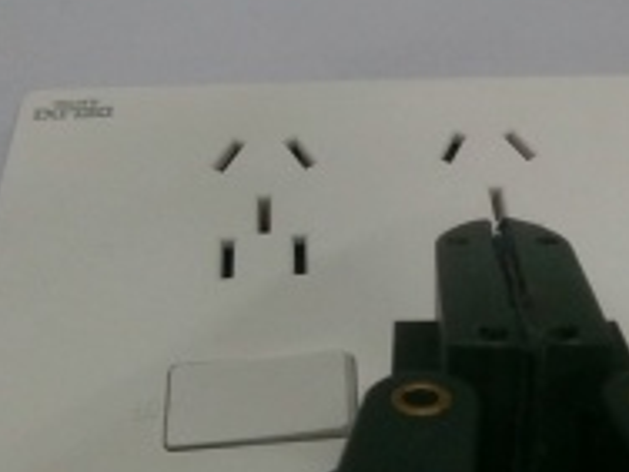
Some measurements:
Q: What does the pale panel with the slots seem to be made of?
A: It seems to be made of smooth plastic.
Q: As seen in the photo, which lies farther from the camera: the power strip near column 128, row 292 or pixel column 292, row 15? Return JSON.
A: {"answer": "pixel column 292, row 15"}
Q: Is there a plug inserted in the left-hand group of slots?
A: No, it's empty.
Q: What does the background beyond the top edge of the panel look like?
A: It is a plain, pale grayish-lavender surface.
